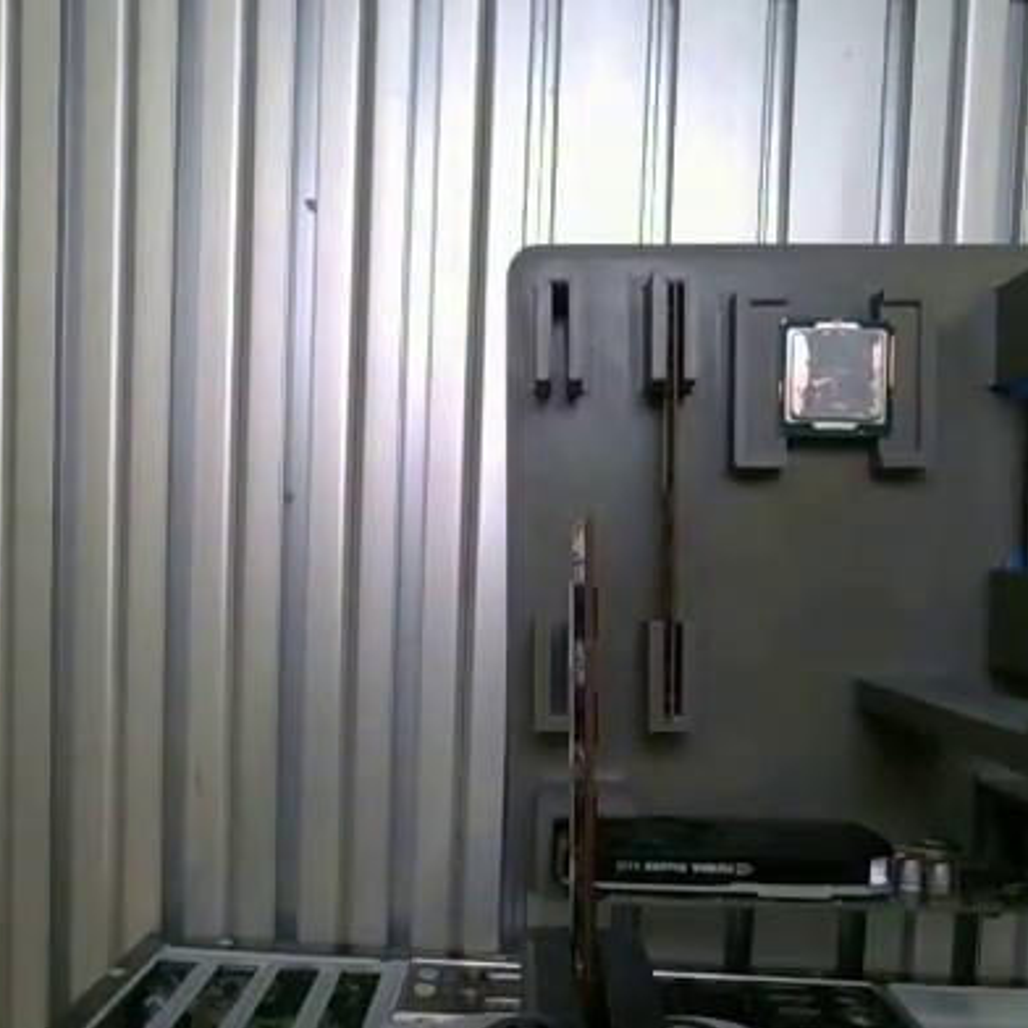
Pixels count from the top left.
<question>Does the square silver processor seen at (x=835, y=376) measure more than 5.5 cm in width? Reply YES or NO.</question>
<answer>NO</answer>
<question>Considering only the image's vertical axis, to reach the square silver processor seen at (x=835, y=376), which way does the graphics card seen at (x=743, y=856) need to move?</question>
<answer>up</answer>
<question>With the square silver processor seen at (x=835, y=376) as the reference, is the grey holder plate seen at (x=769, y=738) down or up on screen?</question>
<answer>down</answer>
